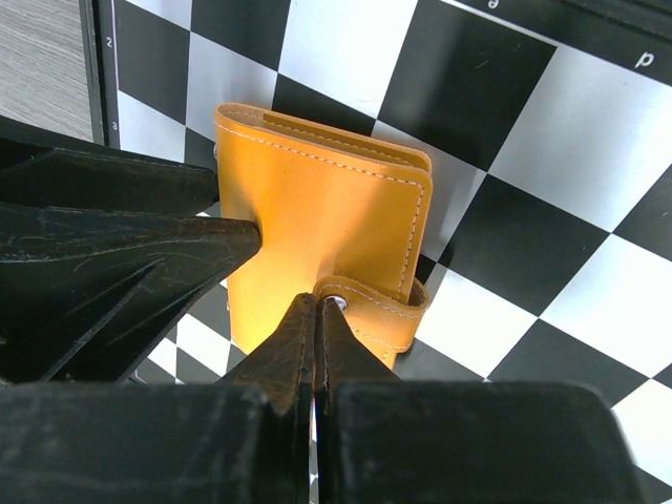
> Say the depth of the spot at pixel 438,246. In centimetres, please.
Approximately 14.7 centimetres
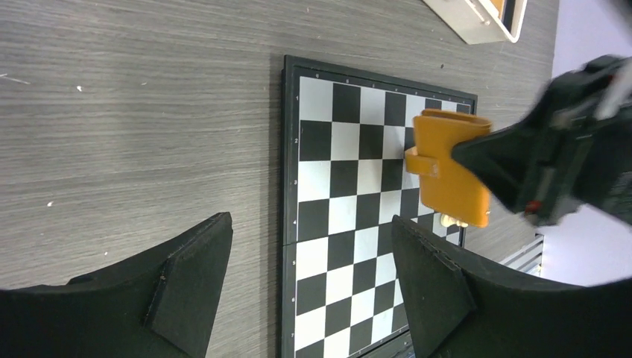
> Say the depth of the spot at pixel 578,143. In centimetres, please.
Approximately 17.3 centimetres
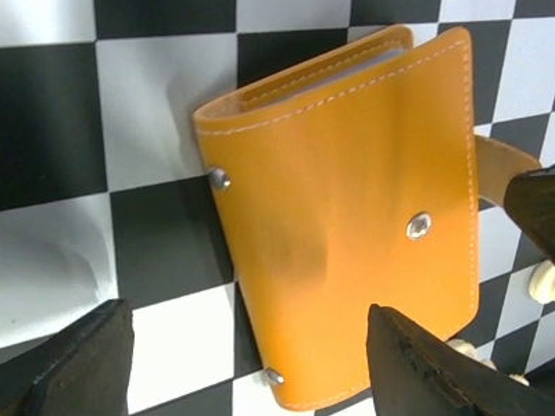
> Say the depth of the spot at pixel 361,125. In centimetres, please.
Approximately 15.4 centimetres
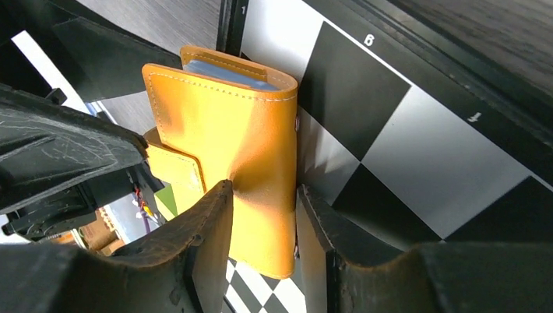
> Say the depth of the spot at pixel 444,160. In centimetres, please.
Approximately 9.5 centimetres
